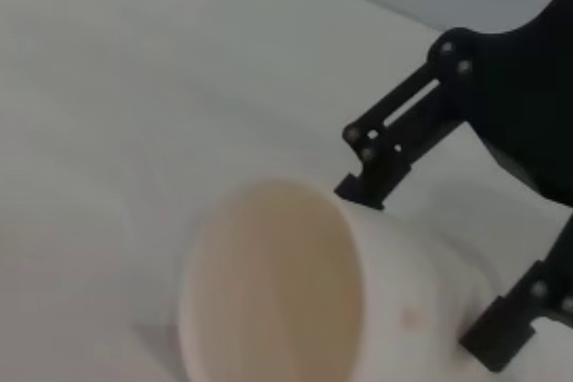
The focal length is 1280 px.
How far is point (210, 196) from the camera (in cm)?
50.9
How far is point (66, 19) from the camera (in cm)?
66.1
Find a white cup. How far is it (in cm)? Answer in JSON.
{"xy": [326, 313], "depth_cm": 36.4}
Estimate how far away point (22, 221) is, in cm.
43.8
